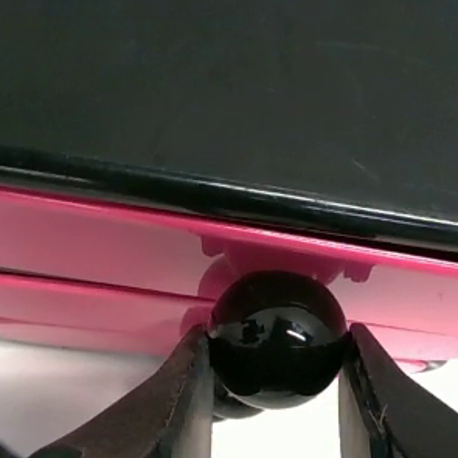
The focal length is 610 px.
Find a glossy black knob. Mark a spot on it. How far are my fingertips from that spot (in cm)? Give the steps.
Where the fingertips would meet: at (272, 339), depth ≈ 14.9 cm
Glossy black knob: at (278, 346), depth ≈ 12.6 cm
Forward = object depth − fingertip depth = 12.6 − 14.9 = -2.3 cm
Right of the fingertips ≈ 0.2 cm
Down from the fingertips ≈ -0.2 cm
Distance = √(forward² + right² + down²) = √((-2.3)² + 0.2² + (-0.2)²) = 2.3 cm
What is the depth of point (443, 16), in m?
0.130
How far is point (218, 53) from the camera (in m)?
0.113
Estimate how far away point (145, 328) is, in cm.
20.3
